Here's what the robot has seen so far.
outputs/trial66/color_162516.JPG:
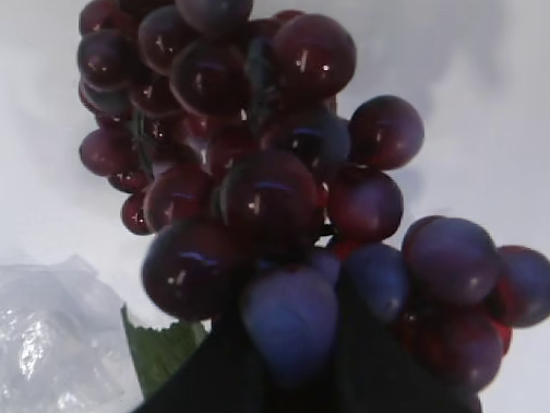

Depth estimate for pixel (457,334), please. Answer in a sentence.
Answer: The z-distance from the camera to pixel (457,334) is 10.2 cm.
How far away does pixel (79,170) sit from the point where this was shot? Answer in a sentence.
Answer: The estimated depth of pixel (79,170) from the camera is 23.7 cm.
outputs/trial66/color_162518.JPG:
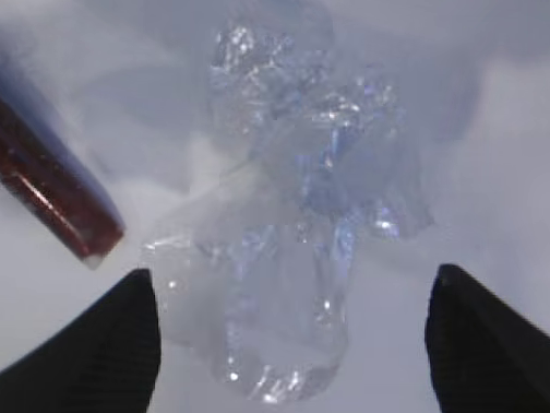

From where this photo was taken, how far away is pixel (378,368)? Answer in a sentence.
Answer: The range from the camera to pixel (378,368) is 20.8 cm.
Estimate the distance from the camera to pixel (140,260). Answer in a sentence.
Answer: The scene depth at pixel (140,260) is 17.4 cm.
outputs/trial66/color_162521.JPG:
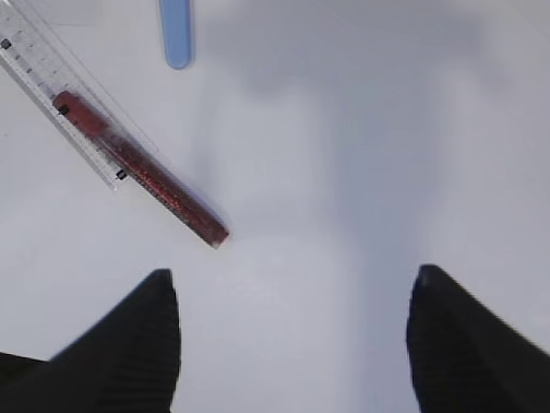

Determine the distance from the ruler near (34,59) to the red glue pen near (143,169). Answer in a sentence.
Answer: The segment joining the ruler near (34,59) and the red glue pen near (143,169) has a length of 9.3 cm.
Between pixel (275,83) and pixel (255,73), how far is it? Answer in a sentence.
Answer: Pixel (255,73) and pixel (275,83) sit about 1.3 cm from each other.
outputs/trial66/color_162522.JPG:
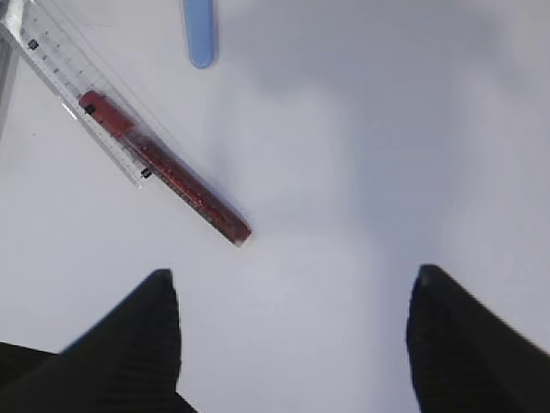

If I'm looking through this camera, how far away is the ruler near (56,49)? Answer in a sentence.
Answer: In camera coordinates, the ruler near (56,49) has a depth of 32.8 cm.
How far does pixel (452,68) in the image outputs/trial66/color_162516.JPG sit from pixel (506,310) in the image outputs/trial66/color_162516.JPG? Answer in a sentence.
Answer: As the crow flies, pixel (506,310) in the image outputs/trial66/color_162516.JPG to pixel (452,68) in the image outputs/trial66/color_162516.JPG is 15.7 cm.
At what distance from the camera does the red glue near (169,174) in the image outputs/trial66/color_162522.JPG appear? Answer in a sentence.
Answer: The camera sees the red glue near (169,174) in the image outputs/trial66/color_162522.JPG at a depth of 32.6 cm.
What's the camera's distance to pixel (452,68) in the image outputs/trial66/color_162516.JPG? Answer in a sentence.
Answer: The picture puts pixel (452,68) in the image outputs/trial66/color_162516.JPG at a depth of 23.7 cm.
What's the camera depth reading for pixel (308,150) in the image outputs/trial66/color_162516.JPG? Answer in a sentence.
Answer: From the look of it, pixel (308,150) in the image outputs/trial66/color_162516.JPG is 11.7 cm from the camera.
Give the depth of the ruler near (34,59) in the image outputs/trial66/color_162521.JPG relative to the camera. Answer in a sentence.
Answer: Looking through the camera, the ruler near (34,59) in the image outputs/trial66/color_162521.JPG is about 32.4 cm away.
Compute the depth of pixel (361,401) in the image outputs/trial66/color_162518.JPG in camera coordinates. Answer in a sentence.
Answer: Pixel (361,401) in the image outputs/trial66/color_162518.JPG is at a depth of 21.4 cm.
